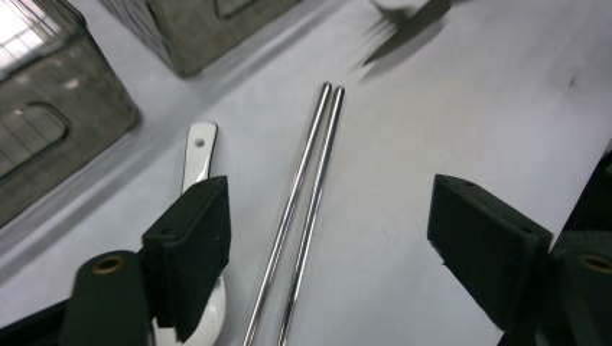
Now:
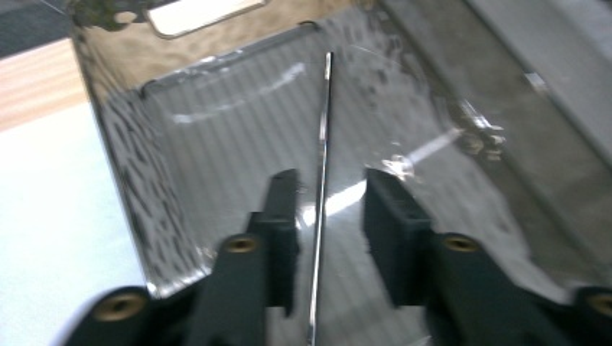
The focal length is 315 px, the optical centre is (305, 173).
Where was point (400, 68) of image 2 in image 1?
out of view
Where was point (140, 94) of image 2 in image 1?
out of view
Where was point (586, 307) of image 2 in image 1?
on the gripper
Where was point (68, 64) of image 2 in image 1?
out of view
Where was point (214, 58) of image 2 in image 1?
out of view
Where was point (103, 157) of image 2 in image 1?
out of view
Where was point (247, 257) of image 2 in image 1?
on the gripper
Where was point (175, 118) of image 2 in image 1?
out of view
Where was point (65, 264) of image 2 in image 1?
out of view
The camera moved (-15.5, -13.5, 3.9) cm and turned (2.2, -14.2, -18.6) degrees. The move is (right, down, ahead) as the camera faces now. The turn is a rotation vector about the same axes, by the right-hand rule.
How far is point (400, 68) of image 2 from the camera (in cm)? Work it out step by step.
Same point in image 1: out of view, so can't triangulate
Depth ≈ 23.8 cm
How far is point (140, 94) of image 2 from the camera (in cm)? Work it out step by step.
Same point in image 1: out of view, so can't triangulate
Depth ≈ 23.0 cm
